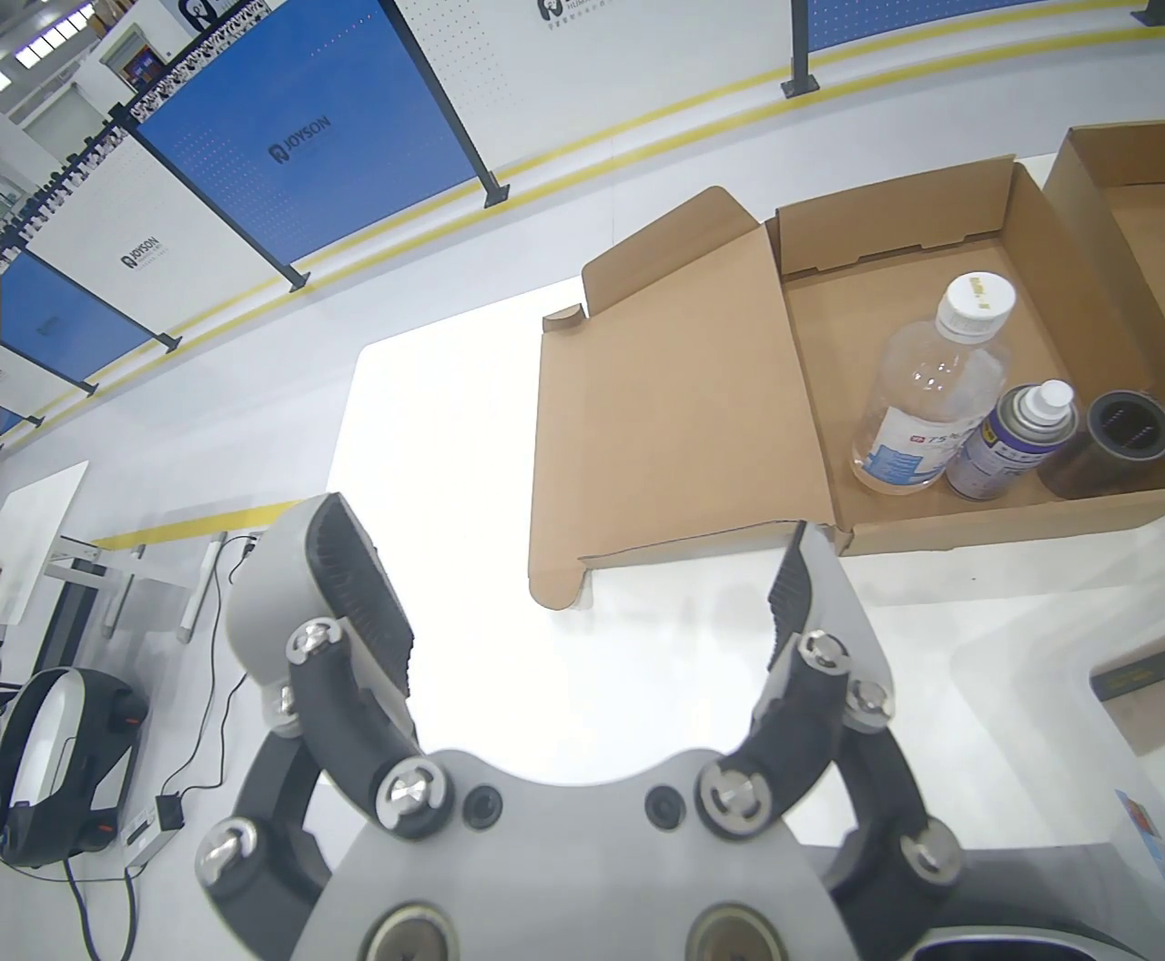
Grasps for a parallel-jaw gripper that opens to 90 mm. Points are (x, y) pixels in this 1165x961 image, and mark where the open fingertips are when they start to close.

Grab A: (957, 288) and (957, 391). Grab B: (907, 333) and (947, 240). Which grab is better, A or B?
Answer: A

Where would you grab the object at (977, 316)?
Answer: [[936, 287], [1021, 379]]

